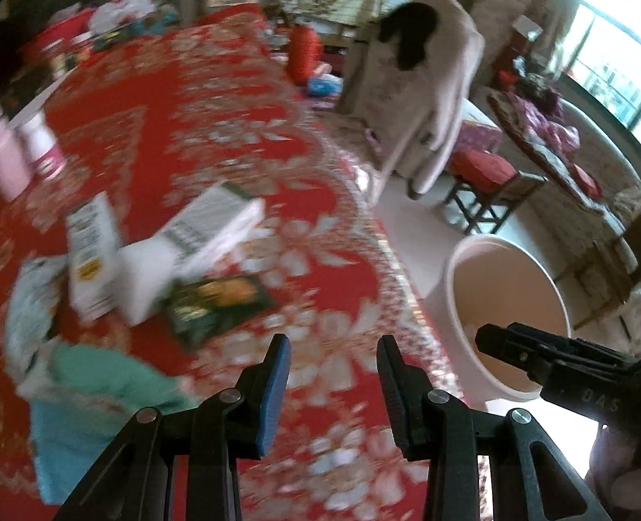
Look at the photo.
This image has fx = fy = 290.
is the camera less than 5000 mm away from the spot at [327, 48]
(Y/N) Y
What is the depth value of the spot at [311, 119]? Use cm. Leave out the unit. 40.5
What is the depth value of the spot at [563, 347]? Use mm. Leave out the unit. 141
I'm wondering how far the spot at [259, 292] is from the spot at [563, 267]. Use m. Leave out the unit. 2.177
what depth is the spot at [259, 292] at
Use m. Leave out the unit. 0.218
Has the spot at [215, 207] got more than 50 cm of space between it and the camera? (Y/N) N
